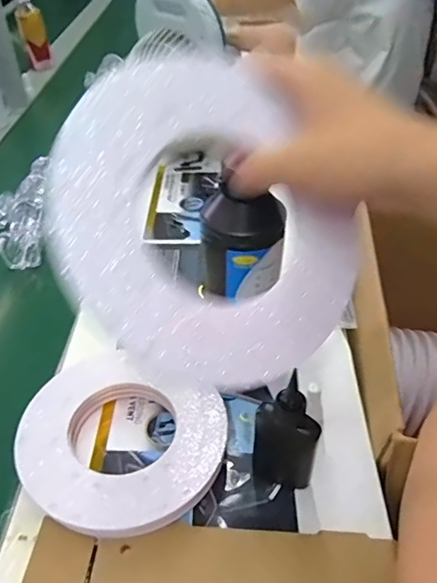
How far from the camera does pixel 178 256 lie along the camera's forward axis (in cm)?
73.5

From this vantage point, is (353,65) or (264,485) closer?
(264,485)

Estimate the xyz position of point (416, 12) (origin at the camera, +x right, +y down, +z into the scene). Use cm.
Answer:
(45.2, -63.4, 117.8)

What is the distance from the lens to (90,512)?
39.1 cm

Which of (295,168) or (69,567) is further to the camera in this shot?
(69,567)

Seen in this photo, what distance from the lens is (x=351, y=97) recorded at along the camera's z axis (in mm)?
304

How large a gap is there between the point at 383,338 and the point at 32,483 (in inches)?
14.59

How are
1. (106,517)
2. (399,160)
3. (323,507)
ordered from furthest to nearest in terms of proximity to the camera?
(323,507), (106,517), (399,160)

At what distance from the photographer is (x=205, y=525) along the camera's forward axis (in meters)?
0.42

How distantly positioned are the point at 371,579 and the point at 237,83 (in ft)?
2.39

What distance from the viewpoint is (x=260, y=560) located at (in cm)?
39.5

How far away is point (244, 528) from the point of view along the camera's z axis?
1.365 feet

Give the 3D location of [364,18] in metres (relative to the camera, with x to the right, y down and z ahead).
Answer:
(0.321, -0.597, 1.131)

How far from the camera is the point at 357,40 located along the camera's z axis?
1.18 m

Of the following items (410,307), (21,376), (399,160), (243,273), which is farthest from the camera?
(410,307)

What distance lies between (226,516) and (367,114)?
0.34m

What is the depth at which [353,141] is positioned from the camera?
0.30 m

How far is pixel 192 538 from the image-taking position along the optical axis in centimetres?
40.8

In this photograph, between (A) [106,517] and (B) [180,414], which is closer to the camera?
(A) [106,517]

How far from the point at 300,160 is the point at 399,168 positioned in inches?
2.28

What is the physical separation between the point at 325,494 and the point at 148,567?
170 millimetres

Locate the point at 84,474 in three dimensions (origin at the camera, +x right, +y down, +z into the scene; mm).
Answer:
(-118, 161, 419)

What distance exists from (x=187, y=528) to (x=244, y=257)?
254 millimetres
